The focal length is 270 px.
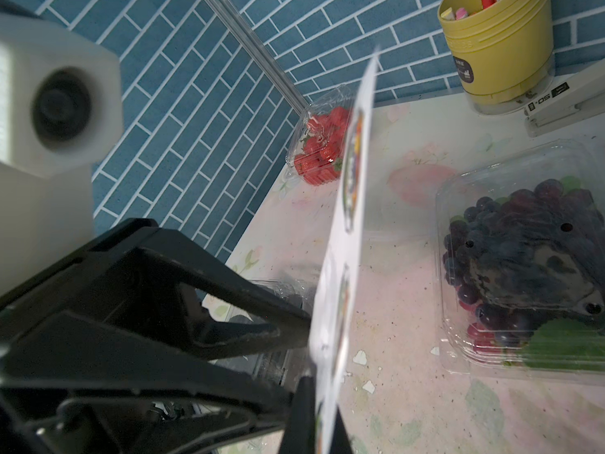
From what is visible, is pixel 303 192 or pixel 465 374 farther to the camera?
pixel 303 192

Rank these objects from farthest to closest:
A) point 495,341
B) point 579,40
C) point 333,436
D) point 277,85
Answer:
point 277,85 → point 579,40 → point 495,341 → point 333,436

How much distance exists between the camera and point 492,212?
281mm

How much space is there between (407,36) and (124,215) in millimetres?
692

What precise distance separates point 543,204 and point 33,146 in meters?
0.339

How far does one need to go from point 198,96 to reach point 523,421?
79.7 centimetres

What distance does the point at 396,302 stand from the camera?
0.380 meters

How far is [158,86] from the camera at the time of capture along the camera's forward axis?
64.2 cm

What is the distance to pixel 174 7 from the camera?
0.632 meters

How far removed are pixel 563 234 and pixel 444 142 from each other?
0.275 m

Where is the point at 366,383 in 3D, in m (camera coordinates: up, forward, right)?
(-0.189, 0.353, 0.083)

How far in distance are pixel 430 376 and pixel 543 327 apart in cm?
14.3

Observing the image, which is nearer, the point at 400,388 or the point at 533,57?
the point at 400,388

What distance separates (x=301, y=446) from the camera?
0.214ft

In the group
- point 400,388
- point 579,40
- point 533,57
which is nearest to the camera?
point 400,388

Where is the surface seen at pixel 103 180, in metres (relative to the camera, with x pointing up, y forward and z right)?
(0.095, 0.613, -0.436)

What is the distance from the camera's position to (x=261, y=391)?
0.293 ft

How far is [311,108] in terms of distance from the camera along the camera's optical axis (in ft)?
2.325

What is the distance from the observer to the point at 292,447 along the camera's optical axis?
0.215 ft

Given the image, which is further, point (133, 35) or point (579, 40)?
point (133, 35)

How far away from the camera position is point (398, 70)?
571 mm

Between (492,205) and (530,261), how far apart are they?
7.1 centimetres

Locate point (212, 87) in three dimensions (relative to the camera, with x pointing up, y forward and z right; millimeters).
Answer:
(331, 711, -228)
